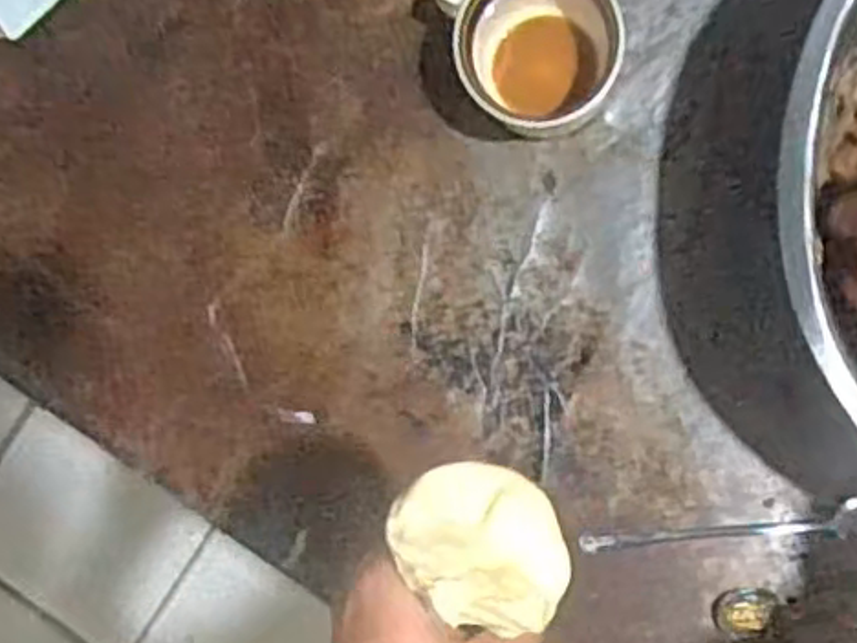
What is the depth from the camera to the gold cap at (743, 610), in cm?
63.4
